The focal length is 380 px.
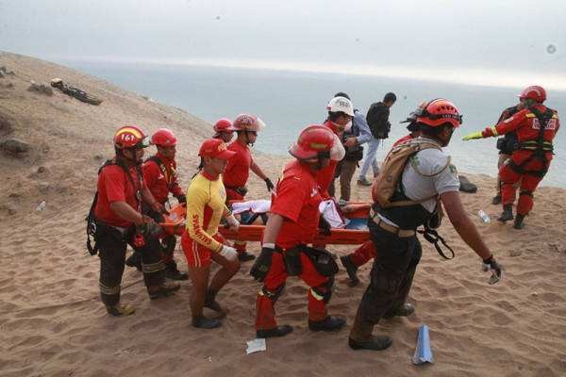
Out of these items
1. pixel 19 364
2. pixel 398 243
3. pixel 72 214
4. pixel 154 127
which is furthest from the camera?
pixel 154 127

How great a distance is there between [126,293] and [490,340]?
421cm

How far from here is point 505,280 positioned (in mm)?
5027

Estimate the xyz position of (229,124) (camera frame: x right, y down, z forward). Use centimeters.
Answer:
(-72, -86, 507)

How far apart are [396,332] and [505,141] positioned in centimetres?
468

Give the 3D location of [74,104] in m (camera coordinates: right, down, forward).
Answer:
(-7.96, -3.23, 14.42)

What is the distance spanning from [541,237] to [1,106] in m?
13.5

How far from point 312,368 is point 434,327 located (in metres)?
1.49

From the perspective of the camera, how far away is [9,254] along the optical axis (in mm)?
6227

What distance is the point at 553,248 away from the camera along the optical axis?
19.2 ft

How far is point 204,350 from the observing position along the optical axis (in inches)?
144

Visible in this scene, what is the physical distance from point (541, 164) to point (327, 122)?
12.5 ft

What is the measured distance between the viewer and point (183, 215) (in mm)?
4902

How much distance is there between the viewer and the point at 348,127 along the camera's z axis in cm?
627

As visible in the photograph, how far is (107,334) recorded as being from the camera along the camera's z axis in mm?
4008

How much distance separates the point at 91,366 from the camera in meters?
3.55

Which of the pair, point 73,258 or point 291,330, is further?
point 73,258

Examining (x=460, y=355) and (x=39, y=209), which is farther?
(x=39, y=209)

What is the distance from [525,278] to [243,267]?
3.85 meters

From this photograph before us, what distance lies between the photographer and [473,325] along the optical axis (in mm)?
4035

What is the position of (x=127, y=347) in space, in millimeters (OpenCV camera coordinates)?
(-1561, 1599, 3789)

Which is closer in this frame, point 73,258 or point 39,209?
point 73,258

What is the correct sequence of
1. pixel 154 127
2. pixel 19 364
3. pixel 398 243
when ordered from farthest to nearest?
pixel 154 127 → pixel 19 364 → pixel 398 243
